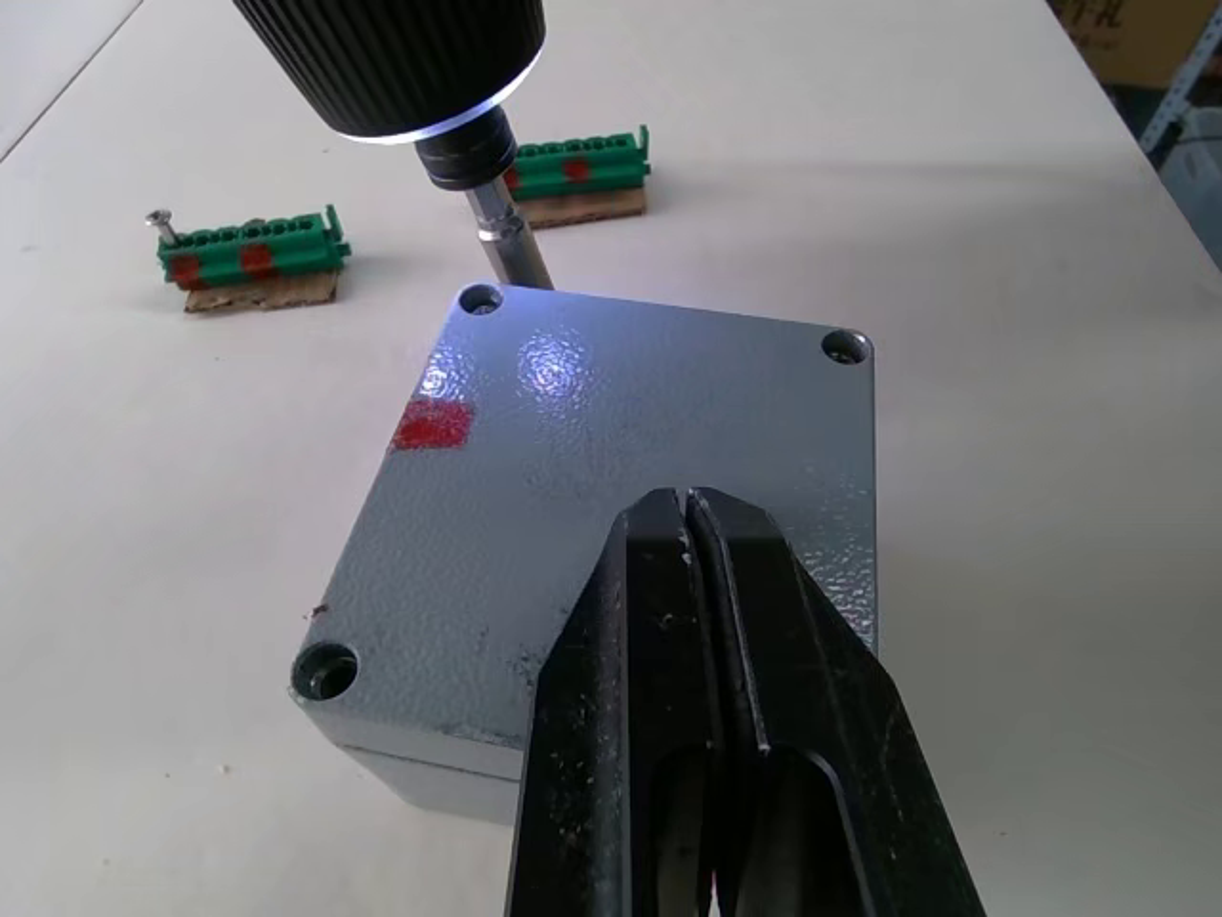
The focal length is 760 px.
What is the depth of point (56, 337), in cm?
21.0
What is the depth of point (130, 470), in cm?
18.4
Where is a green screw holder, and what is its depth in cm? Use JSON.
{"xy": [600, 163], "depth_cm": 23.2}
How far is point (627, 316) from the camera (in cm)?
13.2
